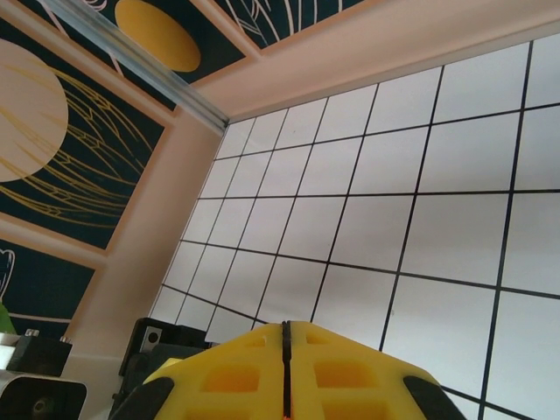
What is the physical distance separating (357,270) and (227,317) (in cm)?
23.6

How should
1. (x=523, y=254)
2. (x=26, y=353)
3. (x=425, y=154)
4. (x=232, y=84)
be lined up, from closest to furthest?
(x=26, y=353) → (x=523, y=254) → (x=425, y=154) → (x=232, y=84)

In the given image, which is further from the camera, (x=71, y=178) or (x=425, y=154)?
(x=71, y=178)

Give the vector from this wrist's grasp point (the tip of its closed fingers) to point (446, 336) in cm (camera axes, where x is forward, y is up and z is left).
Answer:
(23.7, -8.4, -15.8)

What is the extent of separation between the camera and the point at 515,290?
1.011 feet

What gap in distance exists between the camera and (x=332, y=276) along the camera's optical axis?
447 mm

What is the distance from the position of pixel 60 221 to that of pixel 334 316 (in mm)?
561

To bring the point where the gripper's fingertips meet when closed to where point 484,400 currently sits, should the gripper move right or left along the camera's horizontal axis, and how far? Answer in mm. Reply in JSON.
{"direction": "right", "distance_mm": 171}

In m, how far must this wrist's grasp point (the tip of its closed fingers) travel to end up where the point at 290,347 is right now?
0.020

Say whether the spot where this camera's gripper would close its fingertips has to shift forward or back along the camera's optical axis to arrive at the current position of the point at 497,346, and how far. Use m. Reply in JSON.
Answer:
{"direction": "forward", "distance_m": 0.207}

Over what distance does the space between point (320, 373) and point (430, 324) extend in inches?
12.57

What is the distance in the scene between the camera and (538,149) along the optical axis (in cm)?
34.6

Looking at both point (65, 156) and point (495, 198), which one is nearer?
point (495, 198)

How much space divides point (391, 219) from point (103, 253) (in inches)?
23.23

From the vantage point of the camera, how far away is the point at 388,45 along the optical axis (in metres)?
0.521

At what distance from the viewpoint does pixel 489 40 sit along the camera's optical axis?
1.481 ft

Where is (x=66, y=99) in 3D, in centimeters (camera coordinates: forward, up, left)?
(67.0, 22.4, 41.7)

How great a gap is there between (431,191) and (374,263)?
109 millimetres

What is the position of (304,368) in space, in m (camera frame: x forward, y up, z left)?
(0.066, -0.030, -0.005)

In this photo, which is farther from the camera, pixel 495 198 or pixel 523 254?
pixel 495 198

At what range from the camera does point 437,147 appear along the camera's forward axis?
0.425 metres

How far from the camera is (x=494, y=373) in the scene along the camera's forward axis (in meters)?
0.293

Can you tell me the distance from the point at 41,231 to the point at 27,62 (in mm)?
310

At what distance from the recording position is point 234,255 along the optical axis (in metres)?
0.603

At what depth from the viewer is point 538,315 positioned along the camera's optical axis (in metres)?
0.290

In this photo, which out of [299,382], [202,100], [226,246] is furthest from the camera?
[202,100]

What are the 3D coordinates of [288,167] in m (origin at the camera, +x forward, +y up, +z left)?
(0.607, 0.081, -0.015)
